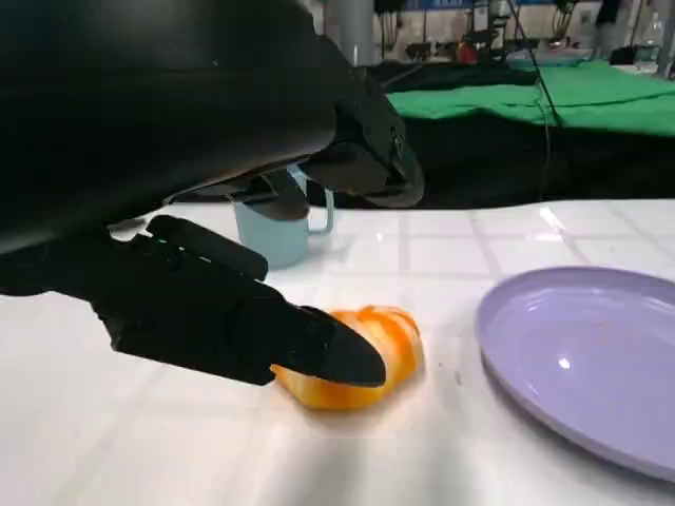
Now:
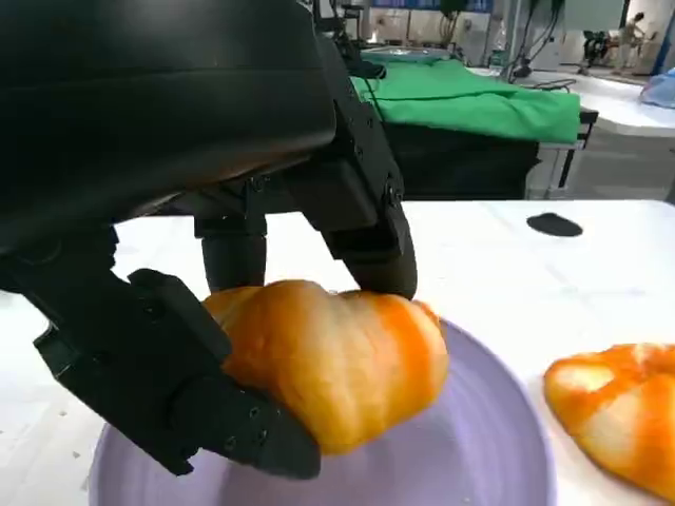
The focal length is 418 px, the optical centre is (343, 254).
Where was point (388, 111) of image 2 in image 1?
[563, 117]
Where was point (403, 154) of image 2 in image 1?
[577, 157]
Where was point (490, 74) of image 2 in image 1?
[641, 71]
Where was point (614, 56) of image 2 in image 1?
out of view
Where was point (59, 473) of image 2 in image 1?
[443, 378]
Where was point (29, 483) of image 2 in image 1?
[426, 382]
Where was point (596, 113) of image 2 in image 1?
out of view
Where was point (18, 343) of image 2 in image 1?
[350, 299]
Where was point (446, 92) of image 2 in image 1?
[620, 96]
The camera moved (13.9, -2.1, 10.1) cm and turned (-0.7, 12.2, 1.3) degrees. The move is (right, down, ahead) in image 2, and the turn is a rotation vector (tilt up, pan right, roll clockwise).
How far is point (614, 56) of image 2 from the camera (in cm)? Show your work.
Match in image 1: out of view, so can't triangulate
Depth by eye ≈ 524.1 cm
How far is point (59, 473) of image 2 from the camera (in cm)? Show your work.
Match in image 1: (443, 378)
Lens distortion: small
Corrected for the turn = (443, 378) rotated by (0.7, -12.2, -1.3) degrees = (355, 368)
Shift in x = 355 - 59 = 296 px
Pixels from centre = 355 - 343 = 12 px
Depth = (focal length · move right - pixels from centre · move ahead) / shift = (418 · 13.9 - 12 · 10.1) / 296 = (5810.2 - 121.2) / 296 = 5689 / 296 = 19.2 cm
